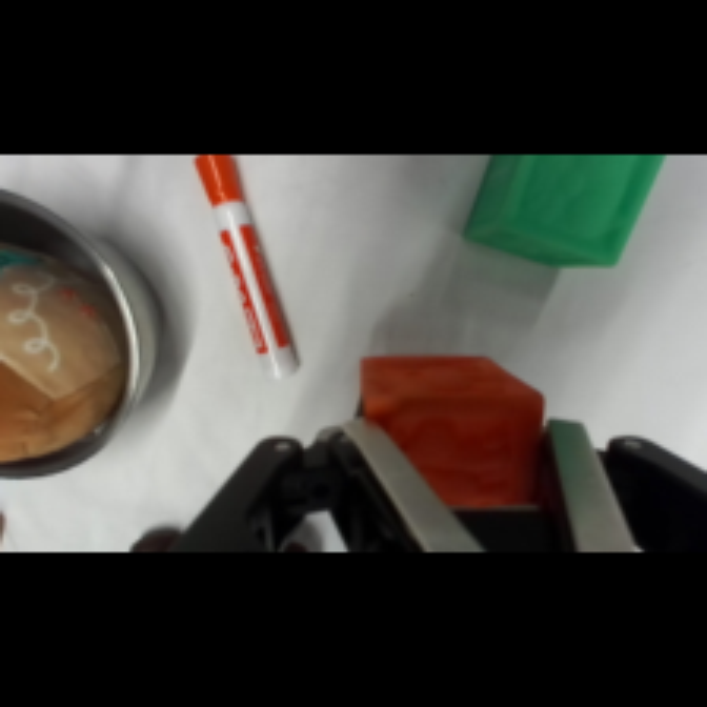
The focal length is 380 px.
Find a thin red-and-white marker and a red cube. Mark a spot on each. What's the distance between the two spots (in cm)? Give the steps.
Thin red-and-white marker: at (247, 260), depth ≈ 19.7 cm
Red cube: at (456, 424), depth ≈ 11.8 cm
Offset in the image plane ≈ 11.2 cm
Depth offset = 19.7 - 11.8 = 7.9 cm
Total distance = √(offset in the image plane² + depth offset²) = √(11.2² + 7.9²) = 13.7 cm
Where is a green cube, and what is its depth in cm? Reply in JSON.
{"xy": [563, 206], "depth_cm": 15.7}
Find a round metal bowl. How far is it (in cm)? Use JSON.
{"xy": [134, 317], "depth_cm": 17.3}
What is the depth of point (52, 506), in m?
0.245
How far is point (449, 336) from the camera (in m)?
0.221
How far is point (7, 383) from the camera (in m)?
0.143
